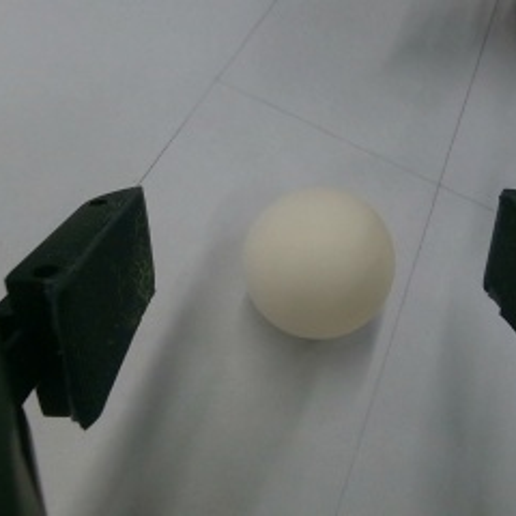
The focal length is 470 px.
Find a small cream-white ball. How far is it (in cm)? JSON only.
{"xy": [319, 263], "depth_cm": 10.8}
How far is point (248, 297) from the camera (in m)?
0.138
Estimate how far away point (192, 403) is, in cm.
12.2
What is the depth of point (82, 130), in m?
0.153
